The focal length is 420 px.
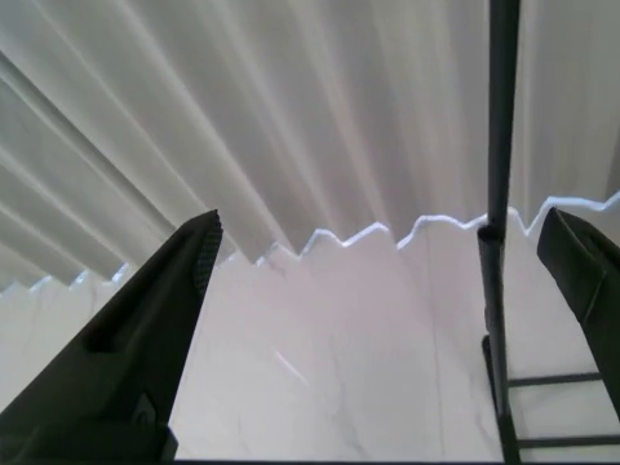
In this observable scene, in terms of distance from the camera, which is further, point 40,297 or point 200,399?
point 40,297

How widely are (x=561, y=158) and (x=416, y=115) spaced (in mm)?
440

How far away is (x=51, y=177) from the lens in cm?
128.8

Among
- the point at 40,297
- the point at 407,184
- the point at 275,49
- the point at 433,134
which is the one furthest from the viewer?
the point at 40,297

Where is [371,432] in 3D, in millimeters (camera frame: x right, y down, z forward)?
(161, 518, 1068)

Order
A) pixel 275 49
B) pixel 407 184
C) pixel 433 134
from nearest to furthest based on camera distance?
pixel 275 49, pixel 433 134, pixel 407 184

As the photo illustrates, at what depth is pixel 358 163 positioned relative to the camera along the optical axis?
122.5 cm

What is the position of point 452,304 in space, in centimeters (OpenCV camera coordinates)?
(42.2, 21.2, 119.9)

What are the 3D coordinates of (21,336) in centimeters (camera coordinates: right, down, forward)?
(-112.8, 40.9, 173.4)

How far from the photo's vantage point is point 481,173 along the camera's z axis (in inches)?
47.11

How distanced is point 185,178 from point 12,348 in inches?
42.81

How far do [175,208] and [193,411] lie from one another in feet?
2.067

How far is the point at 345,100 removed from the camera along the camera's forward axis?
105.6 cm

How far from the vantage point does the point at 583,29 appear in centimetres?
84.9

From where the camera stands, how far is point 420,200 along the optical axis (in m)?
1.351

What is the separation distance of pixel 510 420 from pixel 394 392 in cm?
29.6

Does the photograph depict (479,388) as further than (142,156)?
No

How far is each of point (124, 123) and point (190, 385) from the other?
80.1 centimetres

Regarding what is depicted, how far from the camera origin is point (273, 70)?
39.69 inches

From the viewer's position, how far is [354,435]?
1077 mm

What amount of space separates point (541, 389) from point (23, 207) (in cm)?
165.0

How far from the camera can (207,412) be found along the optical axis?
1268 mm

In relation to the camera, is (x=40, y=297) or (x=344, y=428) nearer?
(x=344, y=428)
